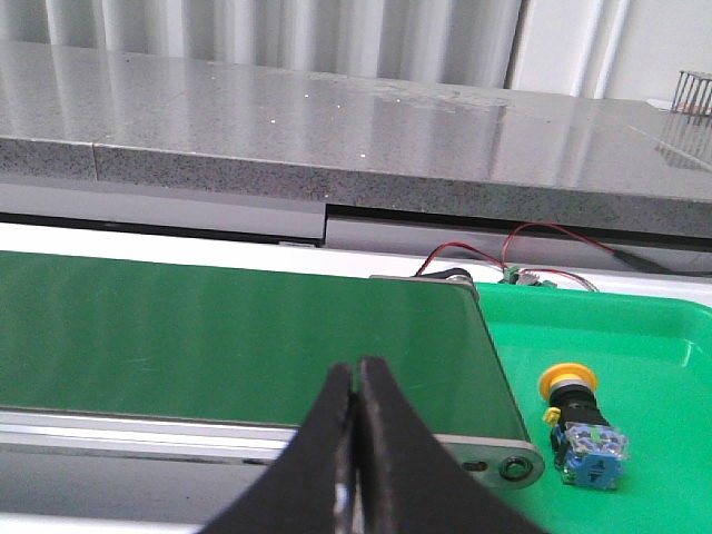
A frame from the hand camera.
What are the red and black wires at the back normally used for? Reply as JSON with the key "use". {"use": "carrying electricity"}
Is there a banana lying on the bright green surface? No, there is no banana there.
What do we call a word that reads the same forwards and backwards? It is called a palindrome.
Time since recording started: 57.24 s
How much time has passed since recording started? 57.24 seconds
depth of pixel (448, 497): 6.7 cm
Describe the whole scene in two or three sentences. A dark green panel with a silver frame stands in front of a brighter green surface, where a small item with an orange-yellow round top, a black middle and a blue end is lying. Red and black wires run behind the panel, and a grey speckled stone-like slab stretches across the background. Dark, blurry gripper parts show at the bottom of the view.
